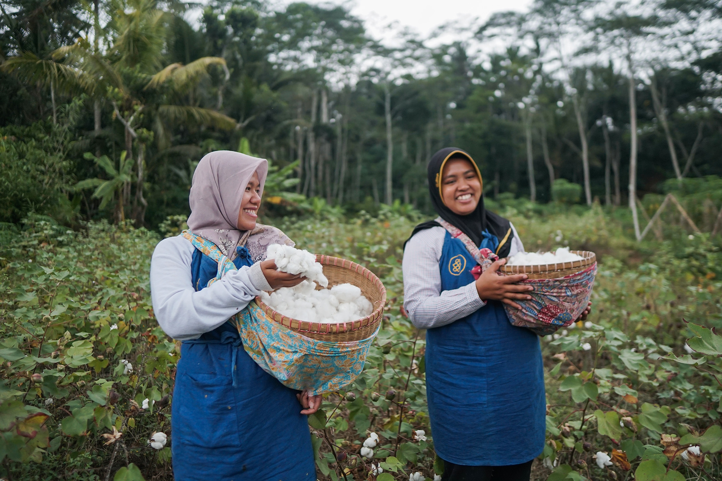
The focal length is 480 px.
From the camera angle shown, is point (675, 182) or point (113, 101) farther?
point (675, 182)

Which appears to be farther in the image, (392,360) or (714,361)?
(392,360)

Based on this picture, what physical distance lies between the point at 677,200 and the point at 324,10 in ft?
68.0

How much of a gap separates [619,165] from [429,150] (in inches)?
392

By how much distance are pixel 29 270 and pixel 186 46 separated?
1259 cm

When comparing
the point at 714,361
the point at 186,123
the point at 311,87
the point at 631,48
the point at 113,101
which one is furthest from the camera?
the point at 311,87

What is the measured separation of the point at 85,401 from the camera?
5.58ft

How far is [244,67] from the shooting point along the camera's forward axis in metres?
16.3

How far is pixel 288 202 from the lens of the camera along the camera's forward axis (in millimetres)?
12516

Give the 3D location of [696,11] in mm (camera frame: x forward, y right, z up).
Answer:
(15438, 10804, 7369)

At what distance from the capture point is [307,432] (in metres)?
1.41

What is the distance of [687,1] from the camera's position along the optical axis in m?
15.1

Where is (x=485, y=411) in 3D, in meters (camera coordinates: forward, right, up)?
(1.59, 0.41, -0.57)

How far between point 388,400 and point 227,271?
3.86 feet

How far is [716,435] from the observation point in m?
1.42

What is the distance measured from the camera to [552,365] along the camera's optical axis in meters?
3.70

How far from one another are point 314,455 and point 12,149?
2.31 m

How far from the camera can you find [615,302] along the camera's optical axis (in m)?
3.65

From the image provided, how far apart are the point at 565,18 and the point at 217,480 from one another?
78.5ft

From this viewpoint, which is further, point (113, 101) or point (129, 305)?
point (113, 101)

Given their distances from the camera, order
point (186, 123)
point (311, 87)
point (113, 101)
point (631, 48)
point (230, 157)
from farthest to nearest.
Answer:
1. point (311, 87)
2. point (631, 48)
3. point (186, 123)
4. point (113, 101)
5. point (230, 157)

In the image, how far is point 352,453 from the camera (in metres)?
2.05

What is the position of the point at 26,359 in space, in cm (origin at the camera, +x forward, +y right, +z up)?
(139, -97, -35)
